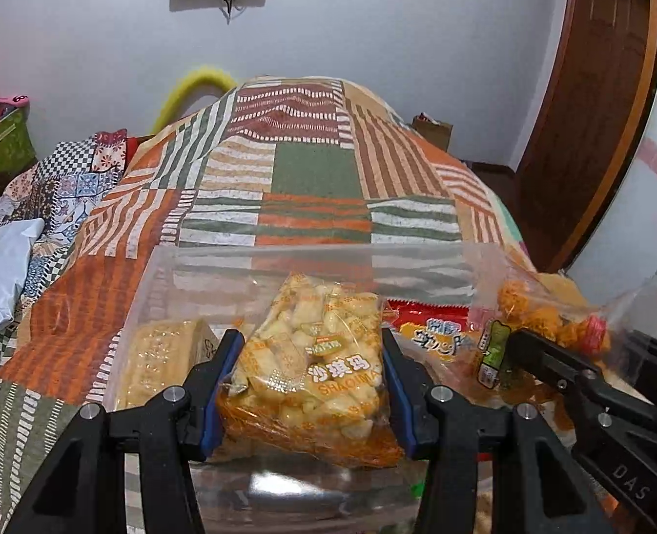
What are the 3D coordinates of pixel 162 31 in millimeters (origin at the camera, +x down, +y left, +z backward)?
(-1019, 698, -843)

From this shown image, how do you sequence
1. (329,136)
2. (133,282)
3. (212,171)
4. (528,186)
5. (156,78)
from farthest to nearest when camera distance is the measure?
(528,186) > (156,78) > (329,136) > (212,171) > (133,282)

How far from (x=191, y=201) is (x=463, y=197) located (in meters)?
0.356

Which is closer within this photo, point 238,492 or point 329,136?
point 238,492

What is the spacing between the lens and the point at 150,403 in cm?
6.6

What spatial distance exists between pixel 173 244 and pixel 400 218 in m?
0.246

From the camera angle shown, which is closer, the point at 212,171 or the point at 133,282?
the point at 133,282

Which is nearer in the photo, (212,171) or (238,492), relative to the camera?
(238,492)

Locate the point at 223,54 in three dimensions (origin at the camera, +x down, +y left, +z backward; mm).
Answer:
(-944, 451, -1028)

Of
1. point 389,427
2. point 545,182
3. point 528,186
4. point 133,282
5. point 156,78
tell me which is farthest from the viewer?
point 528,186

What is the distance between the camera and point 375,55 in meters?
1.208

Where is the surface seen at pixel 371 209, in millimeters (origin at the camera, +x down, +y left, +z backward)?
(-65, -49, -333)

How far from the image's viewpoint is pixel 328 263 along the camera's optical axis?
195 millimetres

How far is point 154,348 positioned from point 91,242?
0.820ft

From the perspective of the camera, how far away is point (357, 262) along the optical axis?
19.8cm

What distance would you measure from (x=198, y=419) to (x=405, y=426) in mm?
56

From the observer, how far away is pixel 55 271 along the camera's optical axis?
389 millimetres

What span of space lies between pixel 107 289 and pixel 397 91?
161.3 cm

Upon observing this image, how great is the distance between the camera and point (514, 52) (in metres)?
1.265

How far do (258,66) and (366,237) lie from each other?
124.6 cm

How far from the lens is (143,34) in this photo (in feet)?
2.667

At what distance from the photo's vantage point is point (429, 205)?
0.354 metres

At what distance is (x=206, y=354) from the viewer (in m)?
0.126
